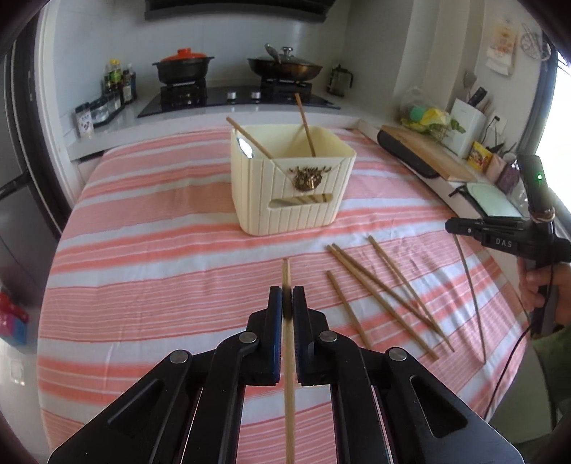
Of point (460,284) and point (157,174), the more remote from the camera is point (157,174).
The distance from the camera to the pink-and-white striped cloth near (171,249) comes out to 11.1 inches.
Measured from the camera, the gold emblem near (308,179) is 10.8 inches away.
Point (406,406) has a depth from the camera of 1.5 inches.
From point (157,174) to the gold emblem near (308,179) it is 13.0 inches.
From the lens, point (470,251) is about 14.4 inches away.
